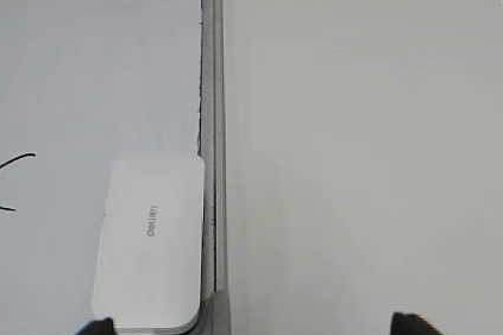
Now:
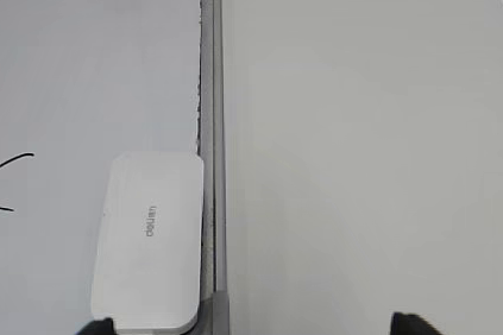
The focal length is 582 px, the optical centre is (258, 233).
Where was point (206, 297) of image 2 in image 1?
[206, 297]
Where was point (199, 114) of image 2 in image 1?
[200, 114]
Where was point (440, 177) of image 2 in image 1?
[440, 177]
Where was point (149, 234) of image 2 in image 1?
[150, 234]
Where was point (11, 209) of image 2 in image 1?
[13, 209]
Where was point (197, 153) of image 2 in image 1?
[198, 154]
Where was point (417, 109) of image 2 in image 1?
[417, 110]
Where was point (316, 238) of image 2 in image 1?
[317, 238]
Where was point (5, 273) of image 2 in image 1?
[6, 273]
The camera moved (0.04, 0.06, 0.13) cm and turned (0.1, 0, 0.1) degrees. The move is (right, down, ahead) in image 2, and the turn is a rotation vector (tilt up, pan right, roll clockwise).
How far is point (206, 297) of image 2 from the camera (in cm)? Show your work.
In image 1: (206, 297)
Lens distortion: small
Corrected for the turn = (206, 297) rotated by (-0.1, 0, -0.1) degrees = (206, 298)
Disparity in y = 298 - 297 = 1 px, too small to triangulate
Depth by eye: about 35.8 cm
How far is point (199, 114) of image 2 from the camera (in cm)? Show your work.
In image 1: (200, 114)
Lens distortion: small
Corrected for the turn = (200, 114) rotated by (-0.1, 0, -0.1) degrees = (200, 115)
Disparity in x = 200 - 199 = 1 px, too small to triangulate
Depth by eye: about 45.6 cm
